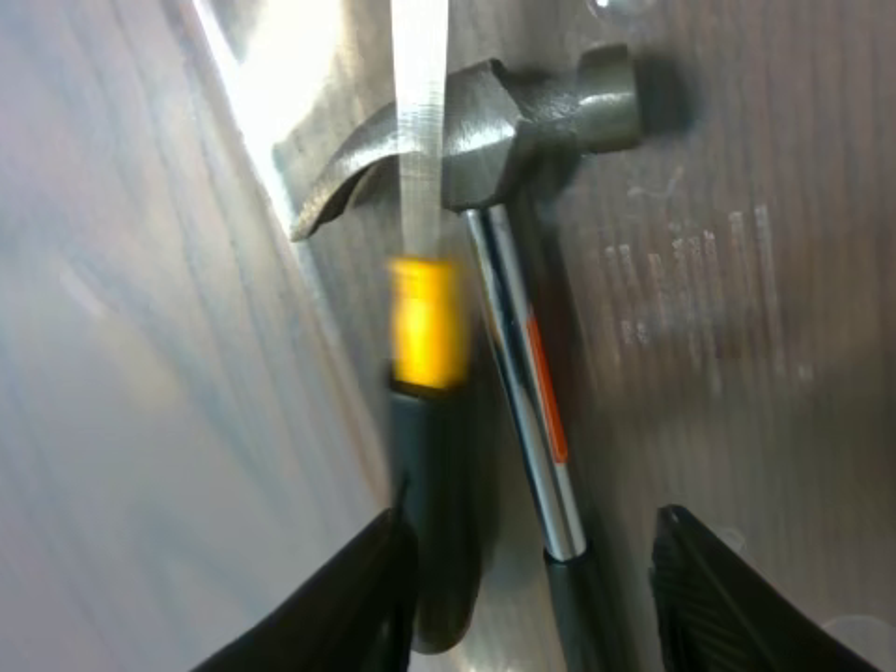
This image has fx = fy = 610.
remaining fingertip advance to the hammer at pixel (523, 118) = 0.030 metres
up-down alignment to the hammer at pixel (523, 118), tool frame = 0.062 metres up
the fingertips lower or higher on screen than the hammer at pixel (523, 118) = lower
